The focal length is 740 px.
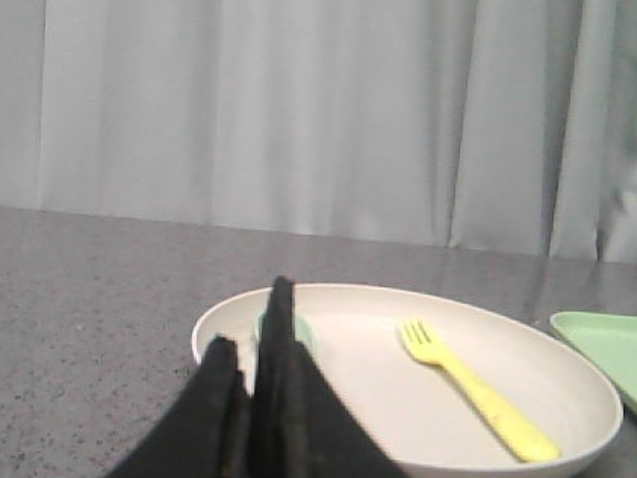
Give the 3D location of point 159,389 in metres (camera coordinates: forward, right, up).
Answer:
(0.404, -0.087, -0.083)

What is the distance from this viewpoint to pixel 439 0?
0.754 m

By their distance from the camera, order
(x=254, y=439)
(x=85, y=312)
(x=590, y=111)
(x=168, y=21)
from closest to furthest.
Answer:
(x=254, y=439) < (x=85, y=312) < (x=168, y=21) < (x=590, y=111)

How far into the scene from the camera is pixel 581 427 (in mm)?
393

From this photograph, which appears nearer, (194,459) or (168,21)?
(194,459)

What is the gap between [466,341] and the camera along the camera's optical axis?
0.491 metres

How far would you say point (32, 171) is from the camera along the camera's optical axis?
753mm

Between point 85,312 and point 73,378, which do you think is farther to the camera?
point 85,312

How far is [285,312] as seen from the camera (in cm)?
12.4

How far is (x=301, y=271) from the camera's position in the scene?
2.165ft

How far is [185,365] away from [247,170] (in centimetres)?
36.8

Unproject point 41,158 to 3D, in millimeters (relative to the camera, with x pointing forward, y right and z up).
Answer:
(750, -286, 84)

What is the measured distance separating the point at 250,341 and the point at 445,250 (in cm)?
38.5

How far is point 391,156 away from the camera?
0.786m

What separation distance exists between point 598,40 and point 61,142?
554 millimetres

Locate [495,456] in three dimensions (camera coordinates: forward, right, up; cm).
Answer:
(37.4, 8.6, -10.6)

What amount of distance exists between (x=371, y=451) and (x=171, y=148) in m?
0.702

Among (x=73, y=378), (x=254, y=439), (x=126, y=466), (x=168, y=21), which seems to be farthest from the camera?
(x=168, y=21)

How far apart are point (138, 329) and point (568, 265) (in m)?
0.486

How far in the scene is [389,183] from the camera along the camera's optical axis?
0.793 meters

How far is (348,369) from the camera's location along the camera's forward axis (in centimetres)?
44.8

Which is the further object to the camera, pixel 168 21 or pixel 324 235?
pixel 324 235

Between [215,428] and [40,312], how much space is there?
0.438 meters
